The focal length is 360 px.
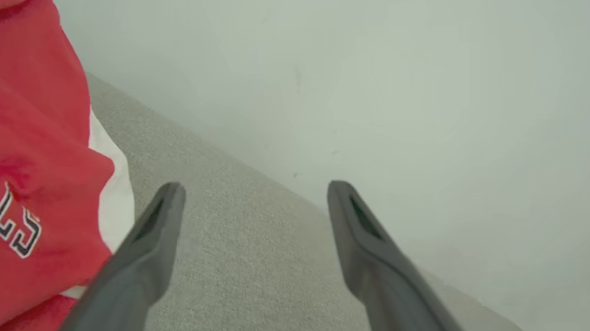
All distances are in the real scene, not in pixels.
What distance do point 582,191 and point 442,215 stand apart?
0.33m

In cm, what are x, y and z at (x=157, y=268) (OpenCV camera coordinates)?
(-3.2, 2.4, 8.0)

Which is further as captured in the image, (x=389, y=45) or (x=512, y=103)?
(x=512, y=103)

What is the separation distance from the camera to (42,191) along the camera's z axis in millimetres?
149

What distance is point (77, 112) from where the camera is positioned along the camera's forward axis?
216 mm

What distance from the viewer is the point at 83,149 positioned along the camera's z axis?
7.19 inches

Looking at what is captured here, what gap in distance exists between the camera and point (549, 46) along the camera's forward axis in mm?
710

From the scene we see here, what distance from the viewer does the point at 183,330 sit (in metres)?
0.21

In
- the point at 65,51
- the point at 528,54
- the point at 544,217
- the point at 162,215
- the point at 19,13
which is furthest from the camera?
the point at 544,217

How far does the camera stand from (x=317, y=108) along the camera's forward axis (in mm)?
695

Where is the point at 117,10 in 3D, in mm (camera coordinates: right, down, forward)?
(-294, -260, 561)

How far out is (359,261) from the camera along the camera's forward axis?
8.4 centimetres

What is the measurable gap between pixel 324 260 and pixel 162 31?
1.536ft

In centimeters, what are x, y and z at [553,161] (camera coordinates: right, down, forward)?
(55.6, -0.9, 83.7)

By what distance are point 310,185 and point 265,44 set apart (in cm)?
30.7

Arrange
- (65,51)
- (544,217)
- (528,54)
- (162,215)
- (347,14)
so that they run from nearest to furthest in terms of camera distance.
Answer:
(162,215) → (65,51) → (347,14) → (528,54) → (544,217)

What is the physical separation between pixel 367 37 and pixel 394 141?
218 mm

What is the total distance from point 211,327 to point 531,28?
75.4 centimetres

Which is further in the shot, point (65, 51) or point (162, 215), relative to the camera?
point (65, 51)

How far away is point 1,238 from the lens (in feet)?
0.43

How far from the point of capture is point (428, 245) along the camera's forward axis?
0.92 m

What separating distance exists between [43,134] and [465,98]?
0.74m

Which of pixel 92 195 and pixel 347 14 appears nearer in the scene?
pixel 92 195
